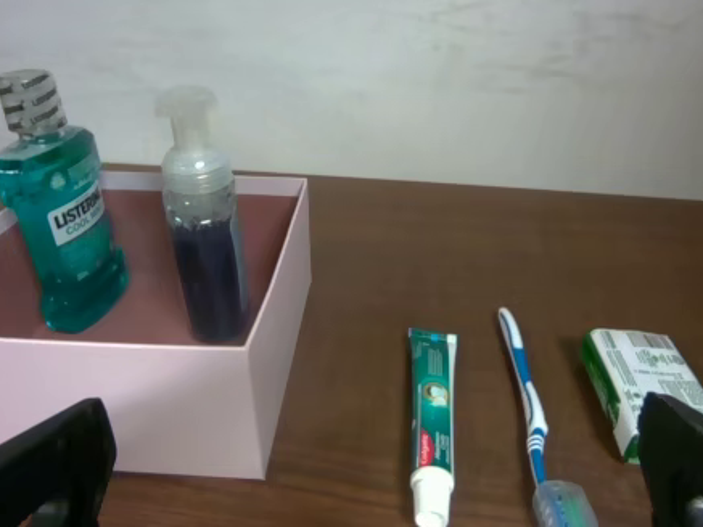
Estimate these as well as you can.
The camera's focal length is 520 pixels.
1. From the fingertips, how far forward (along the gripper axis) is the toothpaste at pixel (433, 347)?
Roughly 9 in ahead of the tips.
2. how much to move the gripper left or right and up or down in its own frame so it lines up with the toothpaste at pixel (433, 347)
Move 2 in to the right and 6 in down.
